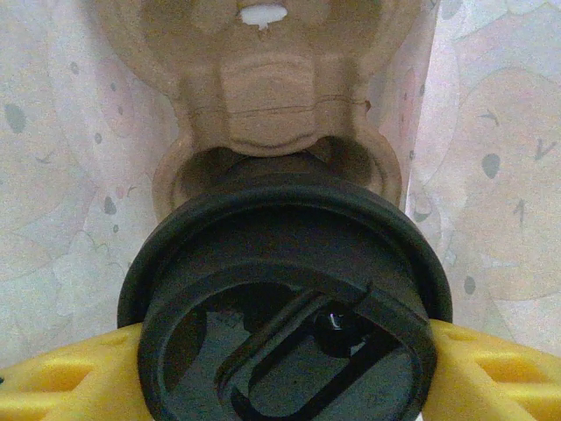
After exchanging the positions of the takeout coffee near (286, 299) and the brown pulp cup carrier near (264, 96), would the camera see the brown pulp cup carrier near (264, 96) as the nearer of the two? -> Yes
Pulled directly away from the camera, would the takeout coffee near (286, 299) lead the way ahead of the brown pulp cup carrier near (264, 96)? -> No
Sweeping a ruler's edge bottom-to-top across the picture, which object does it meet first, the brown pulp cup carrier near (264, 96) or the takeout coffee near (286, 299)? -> The takeout coffee
